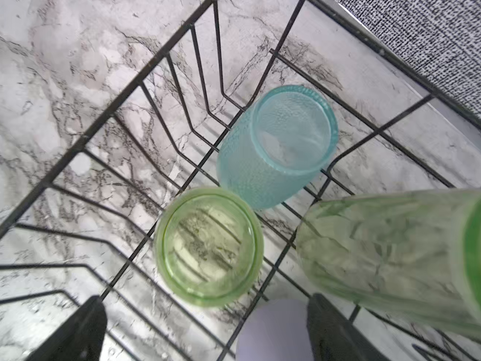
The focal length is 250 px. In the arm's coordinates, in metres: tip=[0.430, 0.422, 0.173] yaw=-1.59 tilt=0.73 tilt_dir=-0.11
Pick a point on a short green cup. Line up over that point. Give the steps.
Short green cup: at (209, 246)
Spot straight below the gripper: (196, 289)
Error right in the image ~ 0.008 m
Error up in the image ~ 0.020 m
Image right, in the arm's axes = (cos(yaw), sin(yaw)) = (cos(-1.59), sin(-1.59)) = (-0.019, -1.000)
Image up, in the arm's axes = (-sin(yaw), cos(yaw)) = (1.000, -0.019)
Move = error right * image right + error up * image up = 0.008 * (-0.019, -1.000) + 0.020 * (1.000, -0.019) = (0.020, -0.008) m
Target = tip + move = (0.430, 0.422) + (0.020, -0.008) = (0.450, 0.414) m
Length of the move = sqrt(0.020**2 + (-0.008)**2) = 0.022 m
Lined up already (within 0.02 m)? 0.022 >= 0.02, so no
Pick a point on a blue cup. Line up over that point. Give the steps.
Blue cup: at (275, 148)
Spot straight below the gripper: (196, 289)
Error right in the image ~ 0.046 m
Error up in the image ~ 0.072 m
Image right, in the arm's axes = (cos(yaw), sin(yaw)) = (cos(-1.59), sin(-1.59)) = (-0.019, -1.000)
Image up, in the arm's axes = (-sin(yaw), cos(yaw)) = (1.000, -0.019)
Move = error right * image right + error up * image up = 0.046 * (-0.019, -1.000) + 0.072 * (1.000, -0.019) = (0.071, -0.047) m
Target = tip + move = (0.430, 0.422) + (0.071, -0.047) = (0.501, 0.375) m
Length of the move = sqrt(0.071**2 + (-0.047)**2) = 0.085 m
Lined up already (within 0.02 m)? 0.085 >= 0.02, so no
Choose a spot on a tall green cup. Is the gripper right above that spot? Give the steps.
Tall green cup: at (416, 264)
Spot straight below the gripper: (196, 289)
Error right in the image ~ 0.103 m
Error up in the image ~ 0.013 m
Image right, in the arm's axes = (cos(yaw), sin(yaw)) = (cos(-1.59), sin(-1.59)) = (-0.019, -1.000)
Image up, in the arm's axes = (-sin(yaw), cos(yaw)) = (1.000, -0.019)
Move = error right * image right + error up * image up = 0.103 * (-0.019, -1.000) + 0.013 * (1.000, -0.019) = (0.011, -0.103) m
Target = tip + move = (0.430, 0.422) + (0.011, -0.103) = (0.441, 0.319) m
Length of the move = sqrt(0.011**2 + (-0.103)**2) = 0.104 m
Lined up (within 0.02 m)? 0.104 >= 0.02, so no
